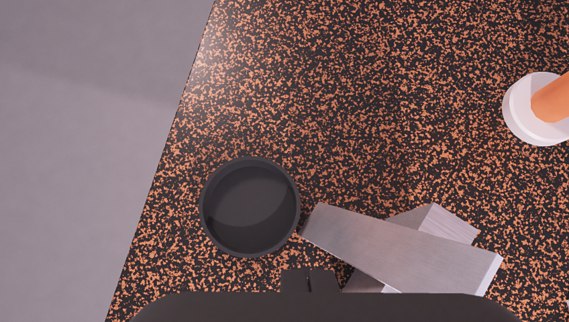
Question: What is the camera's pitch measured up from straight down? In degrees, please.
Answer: 13

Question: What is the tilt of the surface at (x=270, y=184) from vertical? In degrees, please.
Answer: 90

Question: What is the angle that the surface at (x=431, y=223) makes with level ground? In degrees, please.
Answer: 0

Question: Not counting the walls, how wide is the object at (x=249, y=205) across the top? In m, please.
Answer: 0.106

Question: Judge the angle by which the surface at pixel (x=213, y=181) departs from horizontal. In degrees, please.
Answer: 79

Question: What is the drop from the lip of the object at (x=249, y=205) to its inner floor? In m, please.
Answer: 0.020

